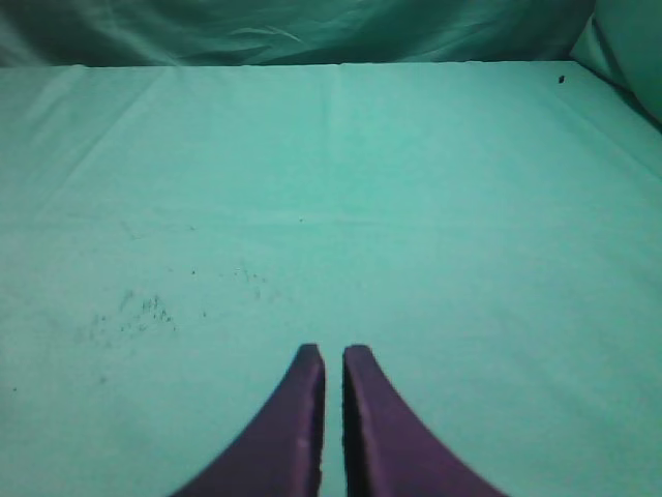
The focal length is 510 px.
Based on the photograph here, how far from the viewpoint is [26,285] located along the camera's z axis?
0.36m

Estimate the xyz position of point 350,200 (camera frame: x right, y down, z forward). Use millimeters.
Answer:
(14, -25, 427)

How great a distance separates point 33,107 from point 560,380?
635 mm

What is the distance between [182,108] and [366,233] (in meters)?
0.32

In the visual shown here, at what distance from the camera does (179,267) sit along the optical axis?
36.7cm

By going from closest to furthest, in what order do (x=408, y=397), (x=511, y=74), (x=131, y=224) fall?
1. (x=408, y=397)
2. (x=131, y=224)
3. (x=511, y=74)

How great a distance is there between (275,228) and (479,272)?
0.516 ft

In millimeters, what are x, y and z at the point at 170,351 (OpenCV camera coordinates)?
(-98, 73, 305)

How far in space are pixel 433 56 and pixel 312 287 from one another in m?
0.48

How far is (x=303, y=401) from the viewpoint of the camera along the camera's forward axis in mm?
88

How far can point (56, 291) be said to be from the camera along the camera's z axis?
352 millimetres

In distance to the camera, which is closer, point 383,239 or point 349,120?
point 383,239

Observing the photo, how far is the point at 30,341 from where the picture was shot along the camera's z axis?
31.7 cm

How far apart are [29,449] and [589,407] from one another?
0.939ft

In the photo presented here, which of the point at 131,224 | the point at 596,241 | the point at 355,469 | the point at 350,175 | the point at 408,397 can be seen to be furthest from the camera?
the point at 350,175

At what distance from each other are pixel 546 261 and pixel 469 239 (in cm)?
5.5

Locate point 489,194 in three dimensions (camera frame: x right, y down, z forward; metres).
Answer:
(0.130, -0.030, 0.424)

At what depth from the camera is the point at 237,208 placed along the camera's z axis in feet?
1.39

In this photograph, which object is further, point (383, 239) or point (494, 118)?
point (494, 118)

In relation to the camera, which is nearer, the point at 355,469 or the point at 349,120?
the point at 355,469

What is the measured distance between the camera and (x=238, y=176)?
1.527ft

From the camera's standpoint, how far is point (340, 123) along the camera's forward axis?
54.3cm

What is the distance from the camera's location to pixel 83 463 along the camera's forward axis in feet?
0.82
